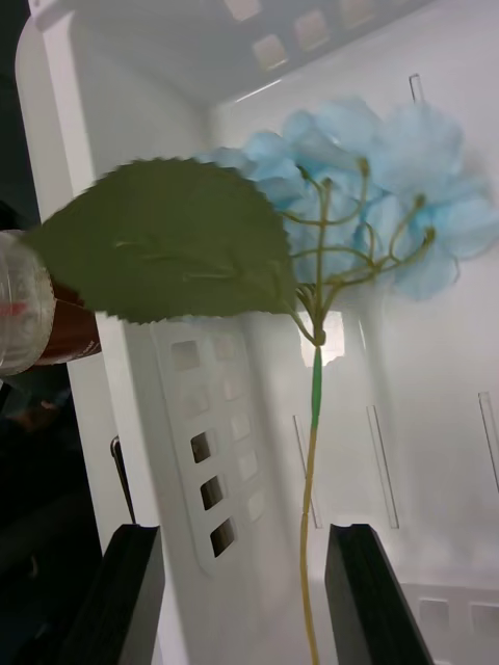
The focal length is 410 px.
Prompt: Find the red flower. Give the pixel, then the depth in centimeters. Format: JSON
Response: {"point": null, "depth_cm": null}

